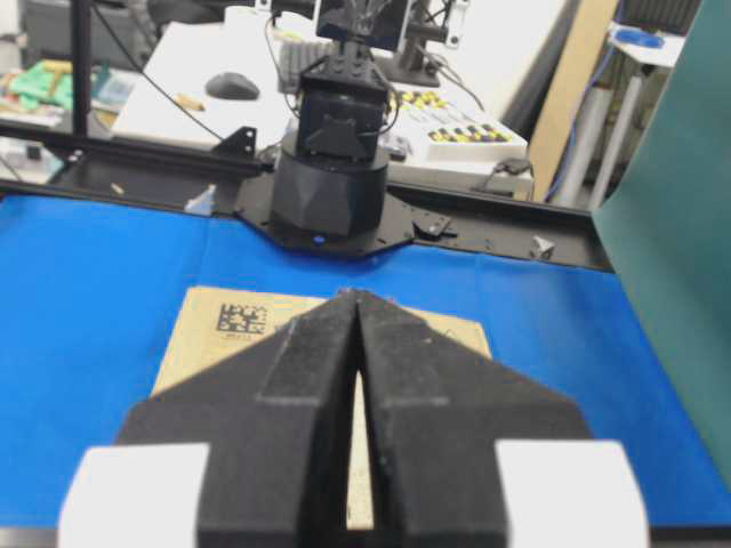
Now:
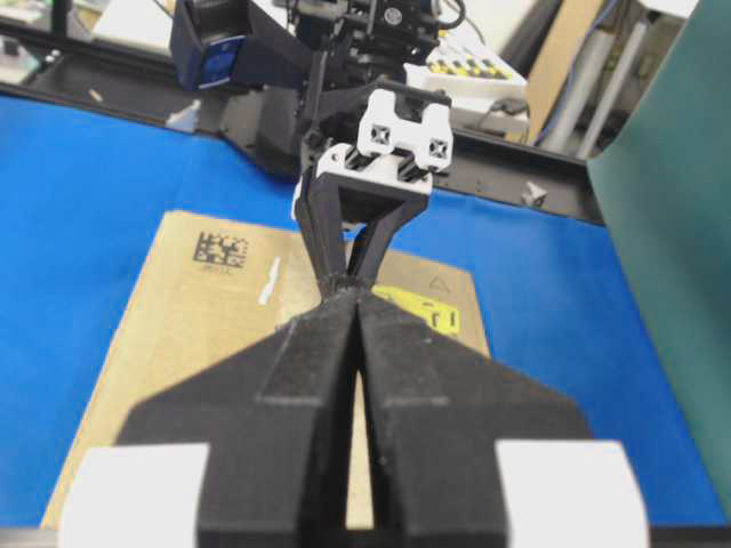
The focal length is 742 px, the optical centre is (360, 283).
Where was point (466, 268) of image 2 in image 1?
[479, 321]
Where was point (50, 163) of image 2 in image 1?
[78, 254]
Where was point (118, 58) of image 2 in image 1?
[136, 153]
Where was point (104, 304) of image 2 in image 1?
[135, 381]
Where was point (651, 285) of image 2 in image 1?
[664, 326]
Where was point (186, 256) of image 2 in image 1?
[210, 327]
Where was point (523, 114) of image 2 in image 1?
[527, 173]
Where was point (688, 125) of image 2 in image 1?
[682, 168]
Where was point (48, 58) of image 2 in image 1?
[71, 158]
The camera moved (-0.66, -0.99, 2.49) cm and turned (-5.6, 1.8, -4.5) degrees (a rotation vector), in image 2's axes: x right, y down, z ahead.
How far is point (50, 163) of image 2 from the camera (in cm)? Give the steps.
Same point in image 1: (78, 254)
Lens distortion: small
Corrected for the turn = (78, 254) rotated by (5.6, -1.8, 4.5) degrees = (54, 157)
Shift in y = 157 − 163 = -6 px, too small to triangulate
Depth ≈ 67.3 cm
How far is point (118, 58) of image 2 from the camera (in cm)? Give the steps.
Same point in image 1: (136, 153)
Lens distortion: small
Corrected for the turn = (136, 153) rotated by (5.6, -1.8, 4.5) degrees = (119, 56)
Shift in y = 56 − 58 = -2 px, too small to triangulate
Depth ≈ 88.8 cm
